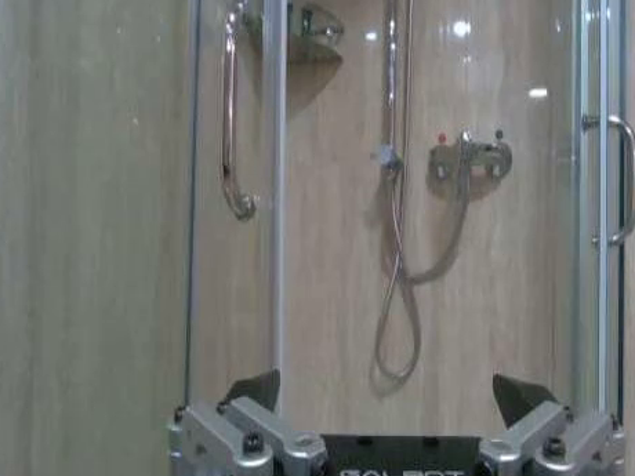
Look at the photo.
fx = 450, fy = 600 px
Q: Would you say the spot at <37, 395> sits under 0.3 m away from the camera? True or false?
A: false
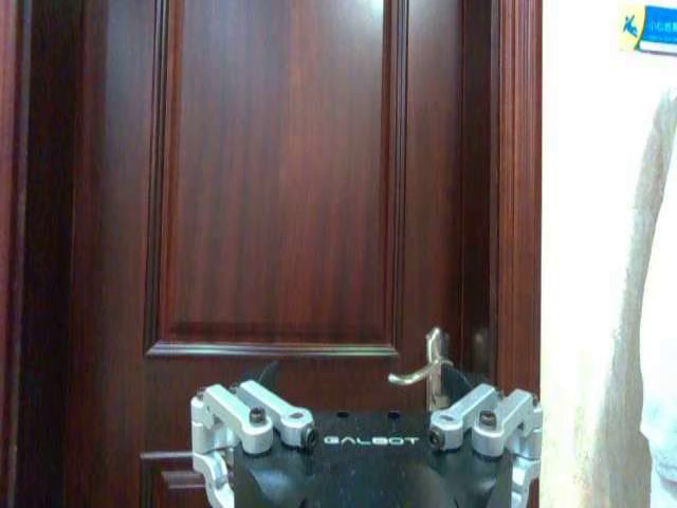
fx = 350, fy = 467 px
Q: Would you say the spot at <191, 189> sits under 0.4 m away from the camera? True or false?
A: false
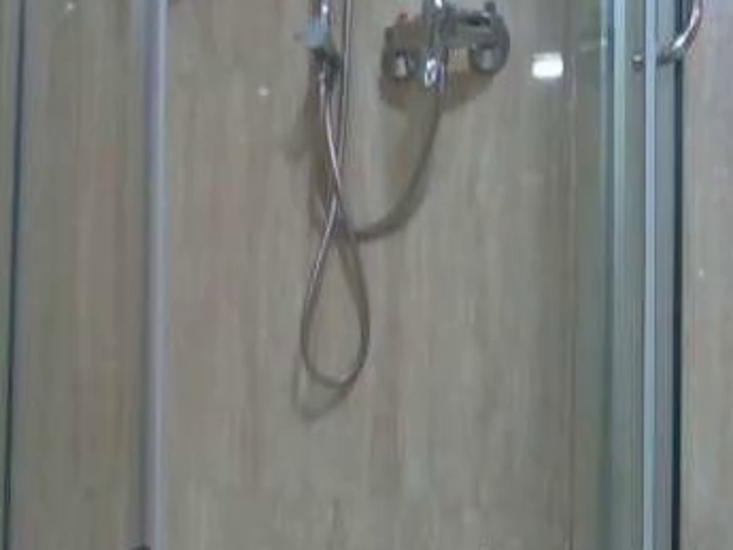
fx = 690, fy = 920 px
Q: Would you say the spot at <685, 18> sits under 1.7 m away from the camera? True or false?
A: true
